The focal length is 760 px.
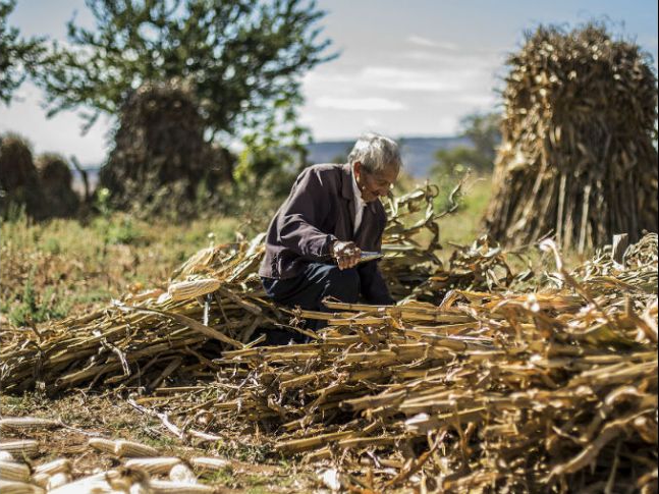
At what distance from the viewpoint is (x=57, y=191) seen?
11193 mm

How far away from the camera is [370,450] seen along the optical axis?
2.70m

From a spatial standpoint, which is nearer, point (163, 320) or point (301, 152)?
point (163, 320)

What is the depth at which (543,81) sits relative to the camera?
24.6 feet

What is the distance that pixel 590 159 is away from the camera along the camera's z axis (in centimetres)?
736

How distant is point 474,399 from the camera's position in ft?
7.26

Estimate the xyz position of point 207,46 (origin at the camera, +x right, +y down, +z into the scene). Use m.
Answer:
(-2.59, -4.25, 16.19)

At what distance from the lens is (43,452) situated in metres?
2.91

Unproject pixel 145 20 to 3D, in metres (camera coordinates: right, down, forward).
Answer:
(-3.88, -4.75, 16.08)

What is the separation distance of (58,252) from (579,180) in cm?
510

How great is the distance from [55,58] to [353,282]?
13056 millimetres

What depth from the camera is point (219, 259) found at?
4378 mm

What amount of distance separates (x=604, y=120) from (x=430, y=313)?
212 inches

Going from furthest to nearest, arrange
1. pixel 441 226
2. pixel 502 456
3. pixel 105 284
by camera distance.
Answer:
pixel 441 226 > pixel 105 284 > pixel 502 456

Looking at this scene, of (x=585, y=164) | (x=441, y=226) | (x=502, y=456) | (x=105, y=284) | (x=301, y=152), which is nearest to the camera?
(x=502, y=456)

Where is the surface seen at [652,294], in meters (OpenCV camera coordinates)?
(1.16, 0.17, 2.74)

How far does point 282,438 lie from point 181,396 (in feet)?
2.49

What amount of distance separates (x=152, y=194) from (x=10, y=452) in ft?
25.8

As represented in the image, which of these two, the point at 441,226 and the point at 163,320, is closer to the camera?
the point at 163,320

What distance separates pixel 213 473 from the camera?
8.75 ft

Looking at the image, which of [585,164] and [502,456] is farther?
[585,164]

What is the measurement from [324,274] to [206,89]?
13.3m

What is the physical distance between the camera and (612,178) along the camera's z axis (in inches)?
291
